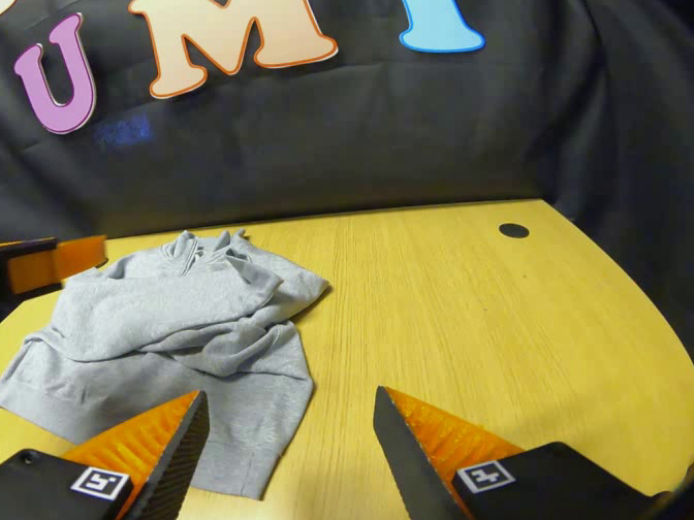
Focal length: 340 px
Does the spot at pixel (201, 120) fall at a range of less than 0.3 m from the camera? No.
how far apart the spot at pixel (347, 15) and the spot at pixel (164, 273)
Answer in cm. 65.0 cm.
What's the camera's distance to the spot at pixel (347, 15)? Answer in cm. 46.7 cm.
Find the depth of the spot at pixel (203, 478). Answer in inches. 8.1 in.
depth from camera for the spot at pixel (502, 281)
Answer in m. 0.431 m.
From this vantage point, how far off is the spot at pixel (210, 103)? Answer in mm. 542 mm.
